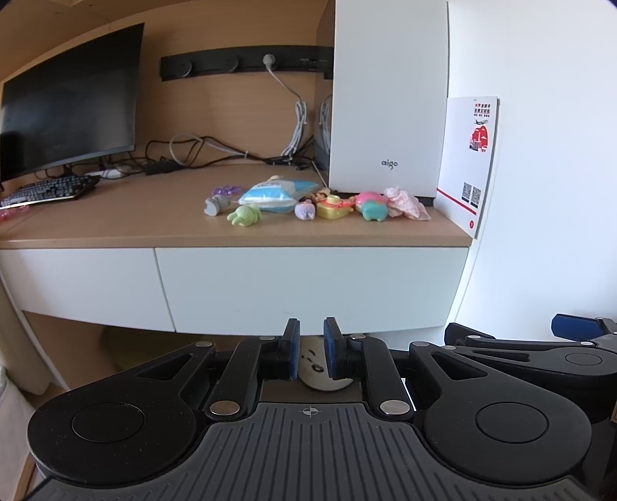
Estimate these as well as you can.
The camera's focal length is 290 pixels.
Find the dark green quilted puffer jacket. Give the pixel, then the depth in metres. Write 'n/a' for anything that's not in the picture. n/a
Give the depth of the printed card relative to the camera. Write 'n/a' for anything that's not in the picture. 0.389 metres
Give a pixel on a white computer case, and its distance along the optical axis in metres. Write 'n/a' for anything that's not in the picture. 390,96, 0.438 metres
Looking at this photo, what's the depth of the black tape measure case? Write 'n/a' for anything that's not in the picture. n/a
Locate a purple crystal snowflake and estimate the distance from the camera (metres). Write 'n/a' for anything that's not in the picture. n/a
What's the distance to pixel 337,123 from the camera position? 0.465 metres
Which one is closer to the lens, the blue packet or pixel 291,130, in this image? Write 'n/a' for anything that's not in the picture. the blue packet
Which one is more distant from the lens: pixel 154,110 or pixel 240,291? pixel 154,110
